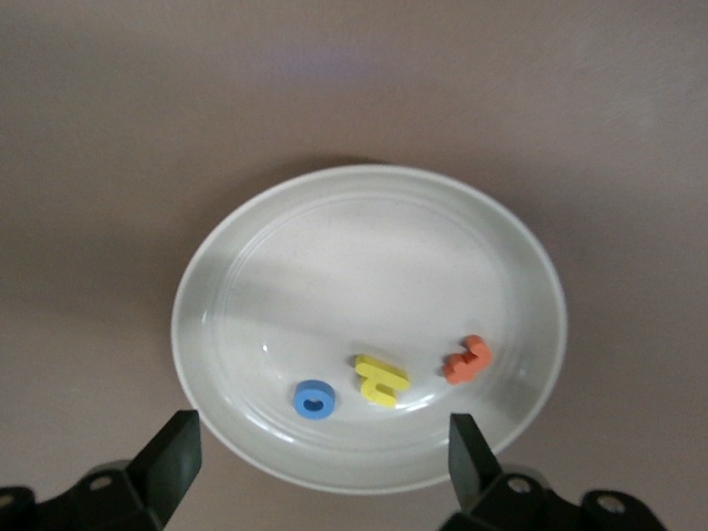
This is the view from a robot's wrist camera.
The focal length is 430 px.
Calculate the distance from the beige plate near (365,238) to pixel (416,32). In centimeters, please. Roughly is fine. 9
distance camera pixel (412,129)
In centimeters, please. Roughly is fine. 20
Guess how far the beige plate near (365,238) is from the lens. In centimeters, please. Roughly is fine. 22
What's the depth of pixel (330,299) in this frame? In centimeters, please. Roughly is fine. 23
what is distance of pixel (509,282) to the camera
In centimeters, please. Roughly is fine. 22
Please determine whether pixel (586,362) is closer to the camera than pixel (580,114). Nope
